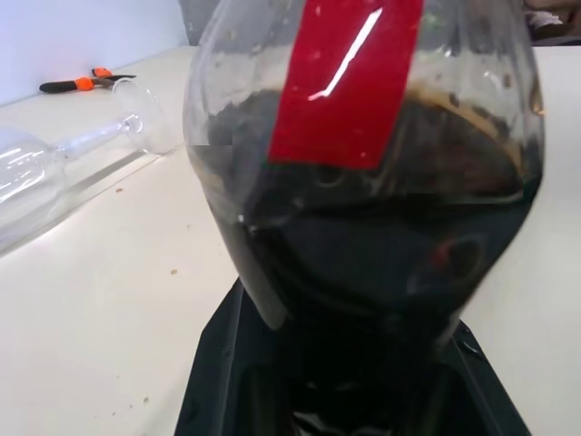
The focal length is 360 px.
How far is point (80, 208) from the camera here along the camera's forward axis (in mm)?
266

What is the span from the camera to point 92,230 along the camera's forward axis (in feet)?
0.794

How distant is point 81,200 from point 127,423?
198mm

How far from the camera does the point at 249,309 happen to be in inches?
2.69

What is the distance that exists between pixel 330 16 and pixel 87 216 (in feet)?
0.806

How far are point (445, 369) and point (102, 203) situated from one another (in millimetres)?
272

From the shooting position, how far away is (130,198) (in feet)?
0.898

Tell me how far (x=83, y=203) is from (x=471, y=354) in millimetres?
284

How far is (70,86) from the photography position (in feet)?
1.898

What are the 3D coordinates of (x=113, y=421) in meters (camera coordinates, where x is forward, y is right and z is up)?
(0.132, -0.066, -0.076)

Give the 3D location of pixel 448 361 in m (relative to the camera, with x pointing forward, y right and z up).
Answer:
(0.066, 0.029, -0.026)

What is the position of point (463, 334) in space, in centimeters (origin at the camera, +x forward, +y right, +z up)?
(7.2, 3.5, -2.3)

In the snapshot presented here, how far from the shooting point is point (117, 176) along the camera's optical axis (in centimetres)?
30.3

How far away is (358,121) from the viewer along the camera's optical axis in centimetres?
6.8

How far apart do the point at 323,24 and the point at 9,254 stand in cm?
25.2

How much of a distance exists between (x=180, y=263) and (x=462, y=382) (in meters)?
0.170

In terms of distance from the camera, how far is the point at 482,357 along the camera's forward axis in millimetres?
67

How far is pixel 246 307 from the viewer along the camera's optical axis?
68 mm
